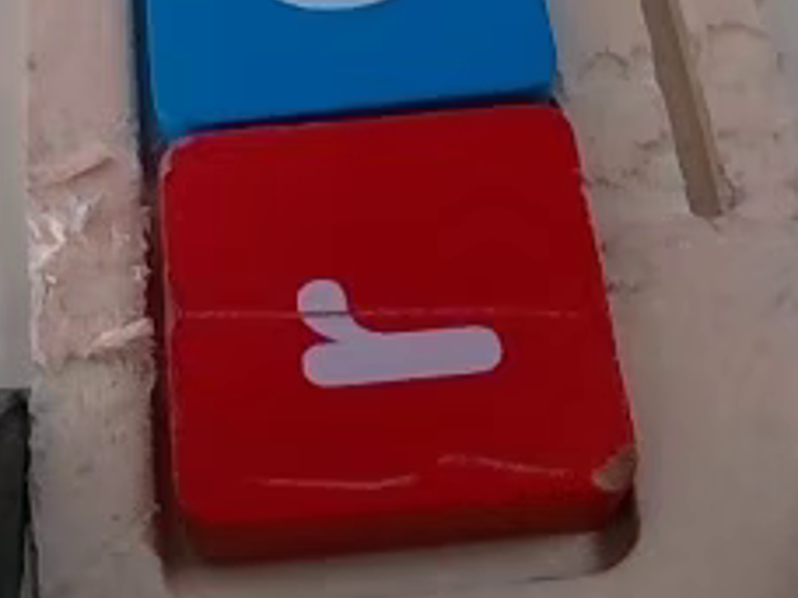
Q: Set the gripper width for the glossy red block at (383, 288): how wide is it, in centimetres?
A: Approximately 3.0cm.
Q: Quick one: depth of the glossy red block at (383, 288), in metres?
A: Approximately 0.096m.
